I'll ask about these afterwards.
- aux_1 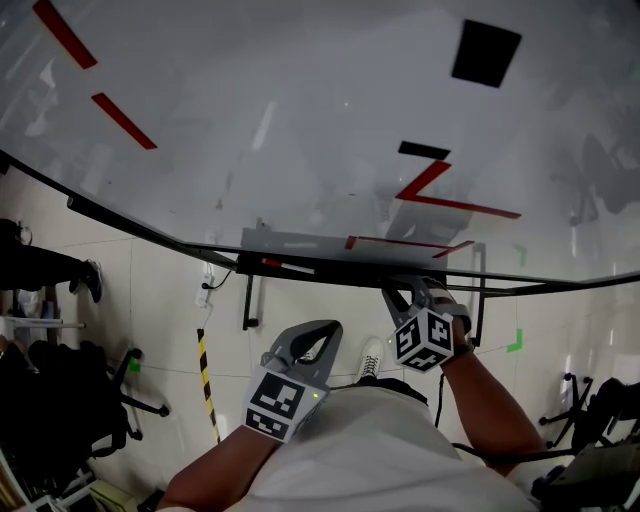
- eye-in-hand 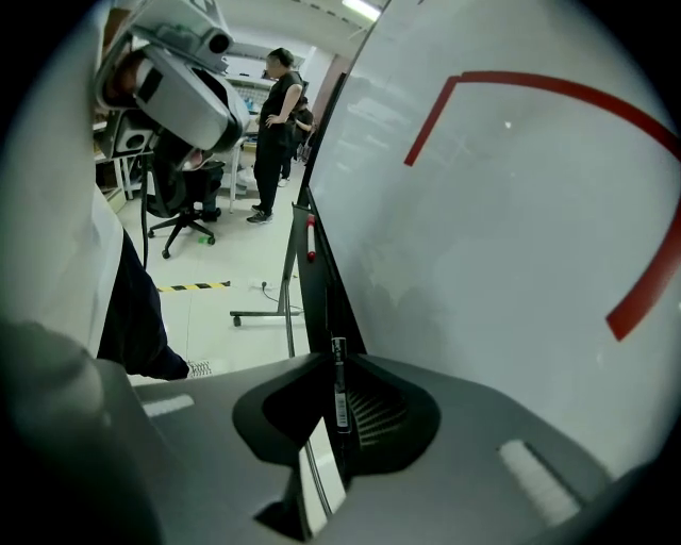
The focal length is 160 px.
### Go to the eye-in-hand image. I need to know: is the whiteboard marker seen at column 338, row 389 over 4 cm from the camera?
Yep

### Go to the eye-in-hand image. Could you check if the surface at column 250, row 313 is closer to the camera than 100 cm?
Yep

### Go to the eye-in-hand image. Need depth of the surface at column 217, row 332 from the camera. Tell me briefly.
About 71.1 cm from the camera.

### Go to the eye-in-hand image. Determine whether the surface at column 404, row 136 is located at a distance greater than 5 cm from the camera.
Yep

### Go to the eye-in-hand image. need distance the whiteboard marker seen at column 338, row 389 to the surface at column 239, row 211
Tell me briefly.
Roughly 185.0 cm in a straight line.

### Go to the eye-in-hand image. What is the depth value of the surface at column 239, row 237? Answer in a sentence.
I'd estimate 121.3 cm.

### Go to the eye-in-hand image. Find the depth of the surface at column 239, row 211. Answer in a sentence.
I'd say 144.1 cm.

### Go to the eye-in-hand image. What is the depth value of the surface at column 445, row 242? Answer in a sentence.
It's roughly 7.7 cm from the lens.

